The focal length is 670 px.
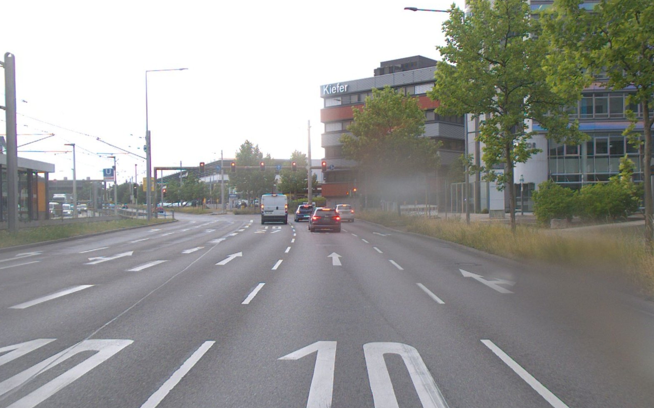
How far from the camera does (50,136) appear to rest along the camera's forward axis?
5572 cm

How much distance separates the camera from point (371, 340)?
26.6ft

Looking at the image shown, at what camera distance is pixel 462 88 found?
24494 mm

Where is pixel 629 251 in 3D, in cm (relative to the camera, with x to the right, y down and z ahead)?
(605, 92, 1319)

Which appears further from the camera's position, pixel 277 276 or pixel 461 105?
pixel 461 105

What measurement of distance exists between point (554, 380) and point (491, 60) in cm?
2043

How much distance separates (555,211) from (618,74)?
2390 centimetres

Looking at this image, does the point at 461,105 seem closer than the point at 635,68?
No

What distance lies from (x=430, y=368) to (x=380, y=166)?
4473 cm

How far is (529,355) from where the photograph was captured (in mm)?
7216

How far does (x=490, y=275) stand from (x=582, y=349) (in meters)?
8.59

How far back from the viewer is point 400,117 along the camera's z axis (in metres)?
51.1

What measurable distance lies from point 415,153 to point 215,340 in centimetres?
4264

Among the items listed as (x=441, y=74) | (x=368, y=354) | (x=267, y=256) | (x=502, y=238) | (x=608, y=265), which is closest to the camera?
(x=368, y=354)

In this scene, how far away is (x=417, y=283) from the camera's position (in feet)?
47.0

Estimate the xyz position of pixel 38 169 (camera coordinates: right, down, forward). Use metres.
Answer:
(-13.64, -1.54, 32.48)

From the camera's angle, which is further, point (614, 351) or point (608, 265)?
point (608, 265)

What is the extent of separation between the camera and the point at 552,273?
50.4 feet

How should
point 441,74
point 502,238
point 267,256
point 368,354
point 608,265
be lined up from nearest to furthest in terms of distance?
point 368,354, point 608,265, point 267,256, point 502,238, point 441,74

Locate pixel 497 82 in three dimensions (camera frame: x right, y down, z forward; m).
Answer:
(6.12, -4.12, 23.81)

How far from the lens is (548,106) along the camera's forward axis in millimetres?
26191

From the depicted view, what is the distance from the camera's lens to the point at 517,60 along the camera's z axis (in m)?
26.3

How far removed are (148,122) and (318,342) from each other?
47.0m
